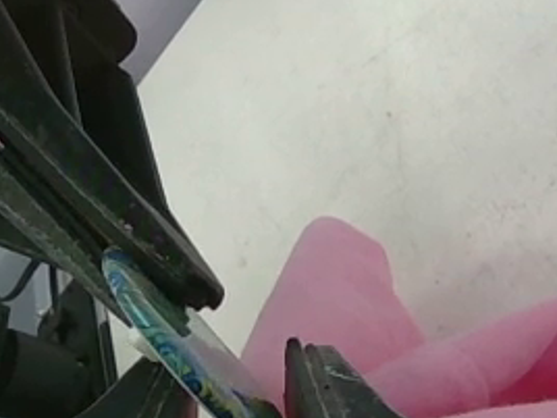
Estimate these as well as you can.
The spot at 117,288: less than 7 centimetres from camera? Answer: no
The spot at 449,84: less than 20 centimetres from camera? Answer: no
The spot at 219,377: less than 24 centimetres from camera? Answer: yes
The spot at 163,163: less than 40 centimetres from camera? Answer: no
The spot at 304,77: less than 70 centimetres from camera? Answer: yes
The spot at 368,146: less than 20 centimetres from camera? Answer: no
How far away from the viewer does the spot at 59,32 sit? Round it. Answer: Depth: 17 centimetres.
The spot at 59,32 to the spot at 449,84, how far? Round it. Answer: Best guess: 30 centimetres.
